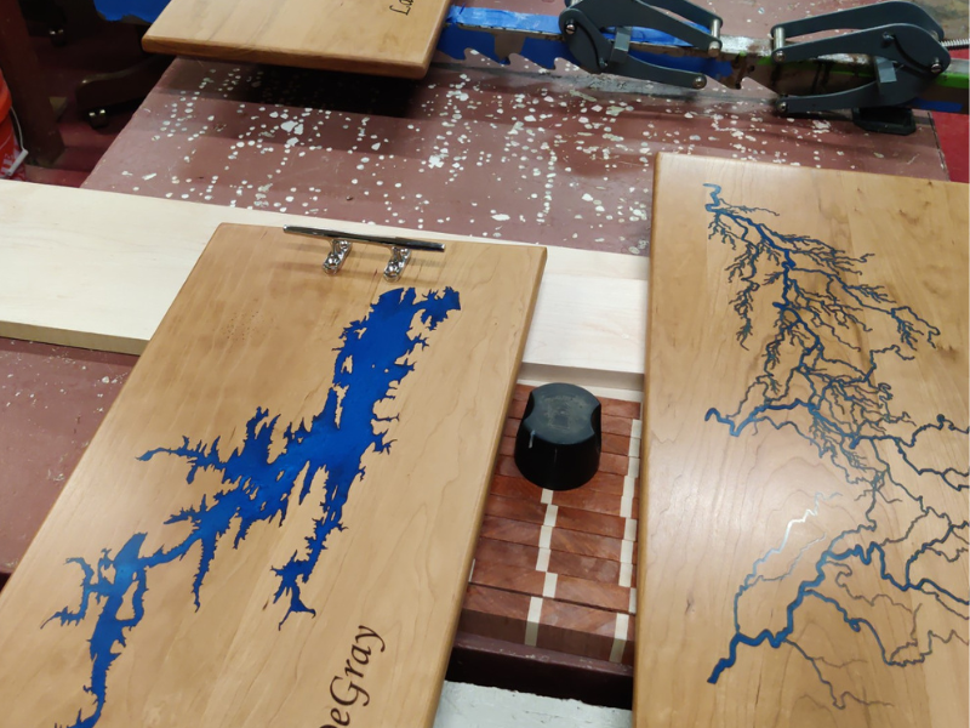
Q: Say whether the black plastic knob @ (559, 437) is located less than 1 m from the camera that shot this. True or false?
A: True.
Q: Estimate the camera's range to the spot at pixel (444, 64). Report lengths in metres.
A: I'd say 1.254 m.
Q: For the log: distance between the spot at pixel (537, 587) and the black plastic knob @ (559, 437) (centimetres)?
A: Around 9.8 cm, point to point.
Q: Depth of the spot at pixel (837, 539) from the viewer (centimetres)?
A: It's 82.2 cm away.
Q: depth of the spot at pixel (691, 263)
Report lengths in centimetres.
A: Depth: 95.7 cm.
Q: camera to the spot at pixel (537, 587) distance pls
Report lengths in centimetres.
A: The depth is 84.0 cm.
